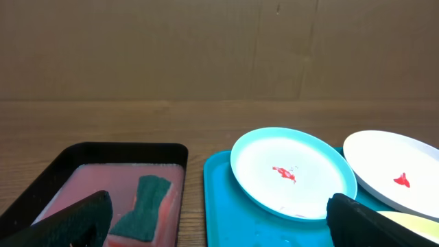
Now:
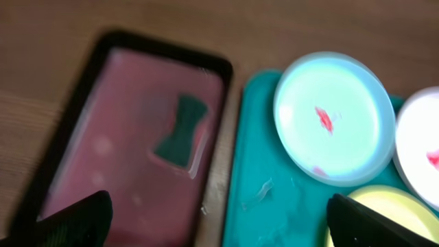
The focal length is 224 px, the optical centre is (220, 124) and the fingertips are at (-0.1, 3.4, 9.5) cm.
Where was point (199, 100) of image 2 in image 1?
[161, 177]
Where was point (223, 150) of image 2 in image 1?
[193, 224]
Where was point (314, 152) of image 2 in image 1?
[287, 201]
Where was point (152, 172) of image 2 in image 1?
out of view
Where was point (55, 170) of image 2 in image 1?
out of view
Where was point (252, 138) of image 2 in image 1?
[221, 206]
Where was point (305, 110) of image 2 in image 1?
[264, 170]
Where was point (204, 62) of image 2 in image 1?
[163, 159]
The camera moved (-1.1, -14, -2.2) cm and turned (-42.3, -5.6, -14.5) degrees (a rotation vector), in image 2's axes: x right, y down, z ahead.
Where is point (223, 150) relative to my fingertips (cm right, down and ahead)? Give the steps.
Match in image 1: (193, 224)
Lens distortion: small
Without the rotation = (193, 224) rotated by (42.3, 5.6, 14.5) degrees = (214, 45)
Parallax in y = 45 − 150 = -105 px
Pixels from centre = 45 − 124 = -79 px
Depth = (focal length × move down − pixels from centre × move ahead) / parallax = (224 × (-14) − (-79) × (-2.2)) / (-105) = (-3136 − 173.8) / (-105) = -3309.8 / (-105) = 31.5 cm
Right of the camera = (x − centre x) × depth / focal length = (223 − 220) × 31.5 / 224 = 0.4 cm
Down from the camera = (y − centre y) × depth / focal length = (150 − 124) × 31.5 / 224 = 3.7 cm
Offset = (right, down, depth) − fingertips = (0.4, 3.7, 31.5) − (-0.1, 3.4, 9.5) = (0.5, 0.3, 22.0) cm
Between the fingers? no
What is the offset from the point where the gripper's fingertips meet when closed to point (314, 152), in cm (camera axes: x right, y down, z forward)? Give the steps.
Match in image 1: (287, 201)
Lens distortion: small
Without the rotation = (287, 201) rotated by (42.3, 5.6, 14.5) degrees = (312, 48)
Parallax in y = 48 − 152 = -104 px
Pixels from centre = 48 − 124 = -76 px
Depth = (focal length × move down − pixels from centre × move ahead) / parallax = (224 × (-14) − (-76) × (-2.2)) / (-104) = (-3136 − 167.2) / (-104) = -3303.2 / (-104) = 31.8 cm
Right of the camera ≈ 13.5 cm
Down from the camera ≈ 4.1 cm
Offset = (right, down, depth) − fingertips = (13.5, 4.1, 31.8) − (-0.1, 3.4, 9.5) = (13.6, 0.7, 22.3) cm
Between the fingers? no
